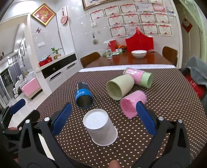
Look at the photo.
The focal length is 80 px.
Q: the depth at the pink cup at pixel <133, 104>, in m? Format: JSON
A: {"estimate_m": 0.197}
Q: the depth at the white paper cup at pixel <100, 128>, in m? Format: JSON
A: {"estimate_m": 0.124}
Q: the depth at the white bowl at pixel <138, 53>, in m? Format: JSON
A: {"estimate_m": 0.684}
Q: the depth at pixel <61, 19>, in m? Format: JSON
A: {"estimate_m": 1.207}
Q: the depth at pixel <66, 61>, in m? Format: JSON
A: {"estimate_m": 1.400}
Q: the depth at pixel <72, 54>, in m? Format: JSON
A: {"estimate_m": 1.550}
